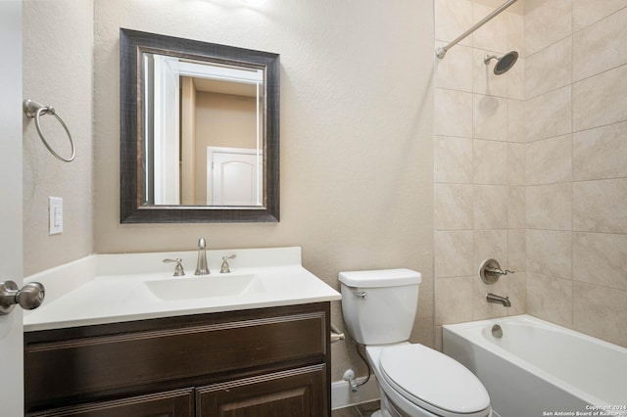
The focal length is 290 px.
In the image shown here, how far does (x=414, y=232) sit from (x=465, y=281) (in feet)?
1.58

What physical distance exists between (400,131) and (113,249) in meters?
1.59

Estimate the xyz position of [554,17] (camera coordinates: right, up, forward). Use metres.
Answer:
(1.49, 1.19, 1.78)

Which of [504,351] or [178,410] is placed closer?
[178,410]

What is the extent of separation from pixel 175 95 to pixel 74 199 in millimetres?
614

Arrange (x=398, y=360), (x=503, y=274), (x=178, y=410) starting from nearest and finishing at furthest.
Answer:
(x=178, y=410)
(x=398, y=360)
(x=503, y=274)

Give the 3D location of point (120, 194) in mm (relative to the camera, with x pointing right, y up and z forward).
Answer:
(-844, 62, 1257)

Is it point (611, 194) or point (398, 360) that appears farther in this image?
point (611, 194)

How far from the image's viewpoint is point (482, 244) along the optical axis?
6.07 feet

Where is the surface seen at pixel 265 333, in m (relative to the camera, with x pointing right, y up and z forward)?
(-0.15, -0.40, 0.92)

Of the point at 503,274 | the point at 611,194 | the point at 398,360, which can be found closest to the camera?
the point at 398,360

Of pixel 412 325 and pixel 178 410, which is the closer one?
pixel 178 410

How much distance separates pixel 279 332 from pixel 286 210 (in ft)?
2.24

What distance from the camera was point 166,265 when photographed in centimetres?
130

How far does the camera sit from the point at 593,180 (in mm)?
1575

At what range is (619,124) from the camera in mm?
1469

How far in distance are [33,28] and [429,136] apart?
5.88ft

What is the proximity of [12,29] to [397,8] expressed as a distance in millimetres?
1765

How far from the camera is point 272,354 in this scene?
0.92 metres

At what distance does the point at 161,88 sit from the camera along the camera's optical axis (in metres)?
1.32

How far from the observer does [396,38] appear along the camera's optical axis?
1.69 metres

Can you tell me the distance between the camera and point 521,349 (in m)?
1.77

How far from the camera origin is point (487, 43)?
1.89m
